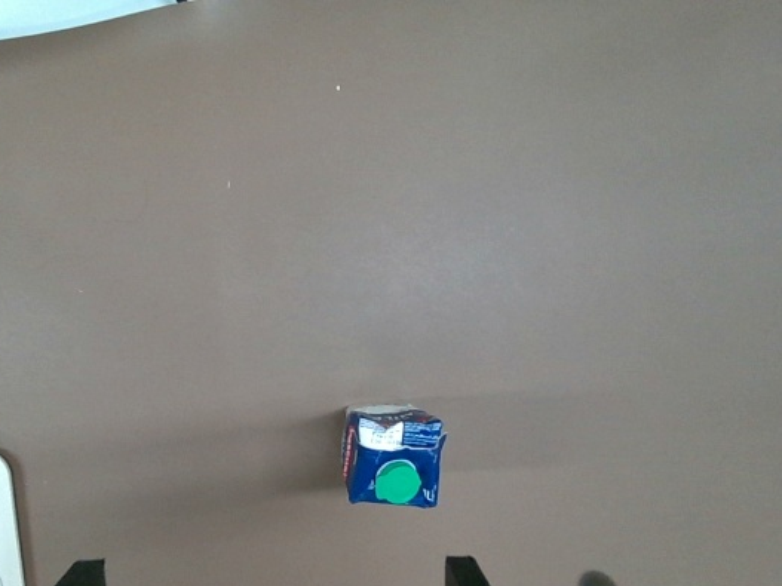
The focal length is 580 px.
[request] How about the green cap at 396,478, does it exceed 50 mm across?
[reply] No.
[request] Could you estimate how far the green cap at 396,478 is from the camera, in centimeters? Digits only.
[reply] 42.9
